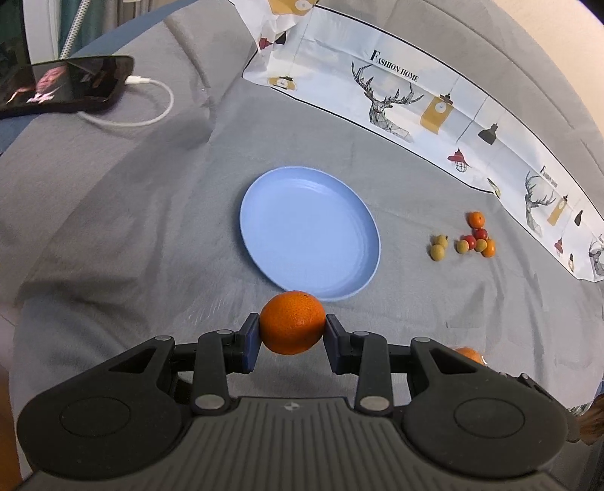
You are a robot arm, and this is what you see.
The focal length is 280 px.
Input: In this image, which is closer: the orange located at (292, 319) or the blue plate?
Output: The orange.
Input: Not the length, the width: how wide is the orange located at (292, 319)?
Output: Approximately 3.2 centimetres.
